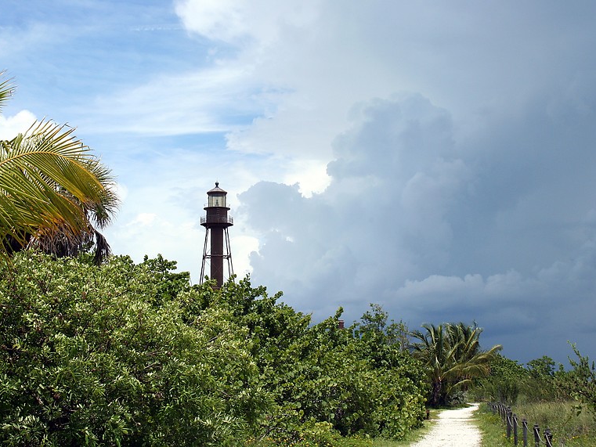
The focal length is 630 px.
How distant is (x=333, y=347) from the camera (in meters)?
21.1

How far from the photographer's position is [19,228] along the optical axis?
9.28 meters

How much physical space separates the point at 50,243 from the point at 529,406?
20.5 m

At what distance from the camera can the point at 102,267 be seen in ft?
41.2

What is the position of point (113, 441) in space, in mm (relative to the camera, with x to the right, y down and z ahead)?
(-2785, 3307, 9591)

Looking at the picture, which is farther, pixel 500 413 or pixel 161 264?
pixel 500 413

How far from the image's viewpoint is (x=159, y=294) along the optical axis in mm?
14884

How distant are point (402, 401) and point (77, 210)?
667 inches

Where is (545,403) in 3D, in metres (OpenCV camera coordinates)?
(10.01, 7.29, 25.50)

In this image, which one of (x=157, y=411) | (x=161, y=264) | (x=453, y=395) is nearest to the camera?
(x=157, y=411)

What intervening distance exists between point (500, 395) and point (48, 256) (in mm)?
27365

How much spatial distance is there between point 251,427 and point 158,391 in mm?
3295

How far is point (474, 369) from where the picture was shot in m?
45.4

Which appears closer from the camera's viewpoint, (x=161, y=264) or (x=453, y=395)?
(x=161, y=264)

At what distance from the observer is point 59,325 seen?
9.47 m

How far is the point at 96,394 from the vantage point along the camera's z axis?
28.4ft

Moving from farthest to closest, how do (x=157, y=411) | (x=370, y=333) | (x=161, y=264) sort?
(x=370, y=333), (x=161, y=264), (x=157, y=411)

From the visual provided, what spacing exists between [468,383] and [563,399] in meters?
22.1

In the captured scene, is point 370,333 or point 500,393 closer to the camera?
point 370,333

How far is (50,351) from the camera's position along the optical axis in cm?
917

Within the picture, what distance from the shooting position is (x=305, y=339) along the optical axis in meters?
17.7

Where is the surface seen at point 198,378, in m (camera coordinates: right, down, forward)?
(-1.52, 2.37, 9.68)

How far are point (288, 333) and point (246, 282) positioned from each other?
1.91 metres
